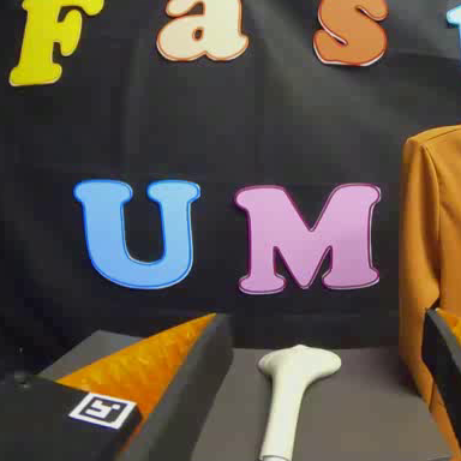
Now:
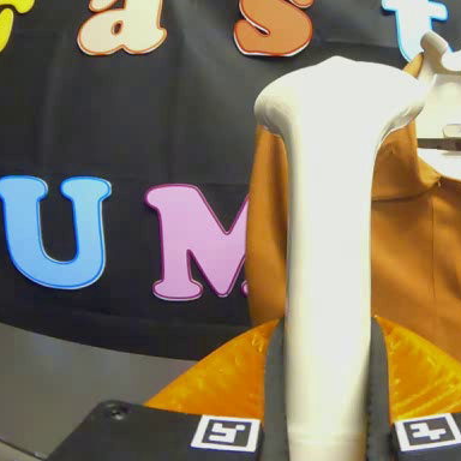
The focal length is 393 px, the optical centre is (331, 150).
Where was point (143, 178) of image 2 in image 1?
[232, 181]
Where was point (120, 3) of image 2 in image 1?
[198, 8]
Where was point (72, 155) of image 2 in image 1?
[156, 159]
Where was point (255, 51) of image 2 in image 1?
[334, 60]
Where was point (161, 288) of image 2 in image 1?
[247, 283]
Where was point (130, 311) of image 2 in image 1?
[214, 307]
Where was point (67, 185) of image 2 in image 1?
[154, 189]
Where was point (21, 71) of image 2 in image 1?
[93, 75]
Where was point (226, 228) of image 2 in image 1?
[310, 225]
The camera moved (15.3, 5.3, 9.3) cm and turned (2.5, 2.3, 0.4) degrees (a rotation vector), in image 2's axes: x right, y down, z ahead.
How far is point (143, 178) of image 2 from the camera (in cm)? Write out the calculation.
Match in image 1: (232, 181)
Lens distortion: too large to triangulate
Estimated depth ≈ 83.0 cm
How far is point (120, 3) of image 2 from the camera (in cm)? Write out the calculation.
Match in image 1: (198, 8)
Lens distortion: too large to triangulate
Estimated depth ≈ 84.6 cm
